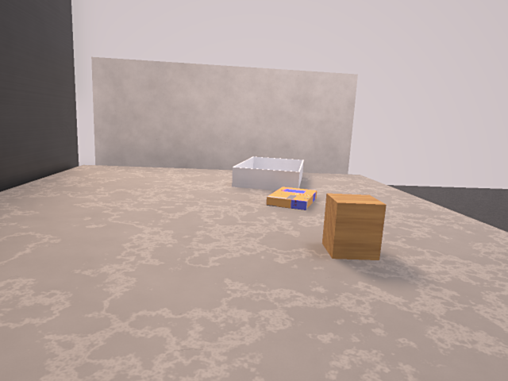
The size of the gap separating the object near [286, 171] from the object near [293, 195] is 0.037 meters.
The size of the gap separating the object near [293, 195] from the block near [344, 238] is 0.157 meters.
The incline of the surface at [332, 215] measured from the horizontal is 89°.
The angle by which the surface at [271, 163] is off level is 90°.
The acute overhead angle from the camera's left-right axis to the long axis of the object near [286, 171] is 80°.
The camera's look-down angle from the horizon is 11°.
